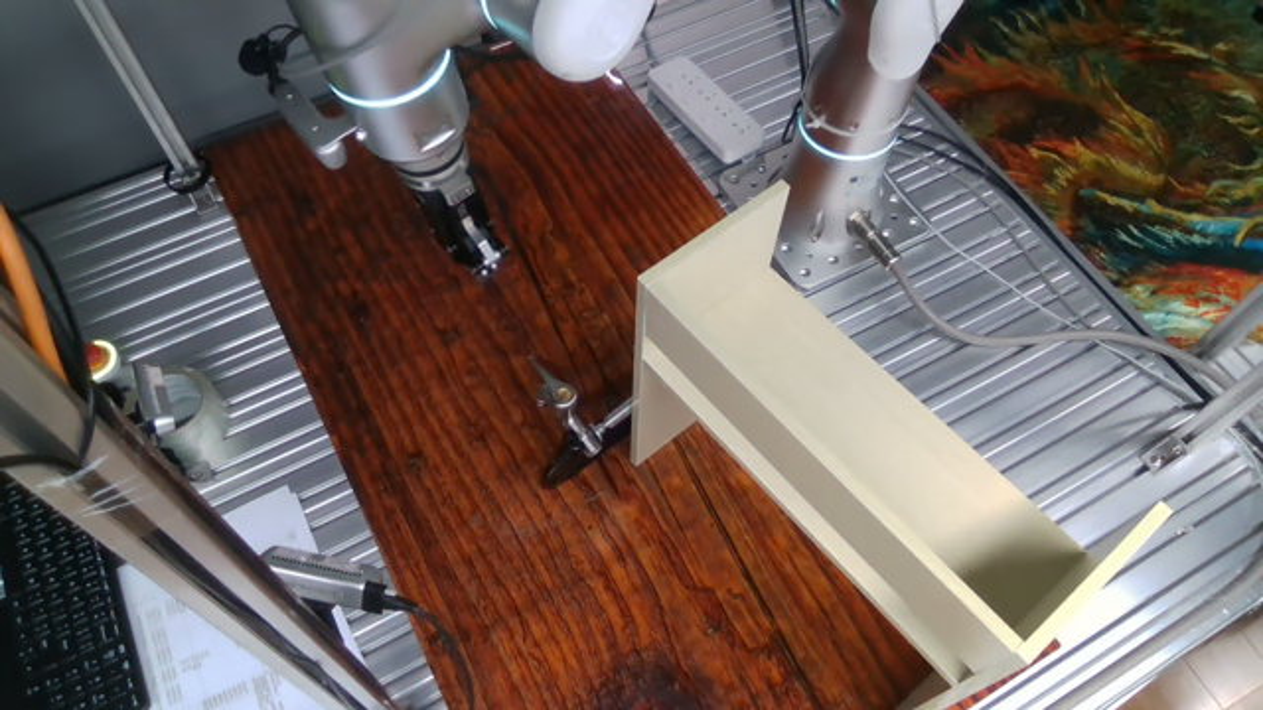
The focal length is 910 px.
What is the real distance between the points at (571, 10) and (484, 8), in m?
0.086
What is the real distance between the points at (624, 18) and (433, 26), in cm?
15.1
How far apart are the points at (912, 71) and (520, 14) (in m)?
0.549
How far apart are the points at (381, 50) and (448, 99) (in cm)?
8.9
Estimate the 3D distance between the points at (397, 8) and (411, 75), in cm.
6.1
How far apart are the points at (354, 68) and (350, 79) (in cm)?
1.6
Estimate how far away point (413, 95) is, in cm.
71.0
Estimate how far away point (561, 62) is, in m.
0.640
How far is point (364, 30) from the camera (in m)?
0.639
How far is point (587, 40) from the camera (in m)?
0.633
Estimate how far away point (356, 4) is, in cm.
62.0
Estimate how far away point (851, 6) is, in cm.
94.1
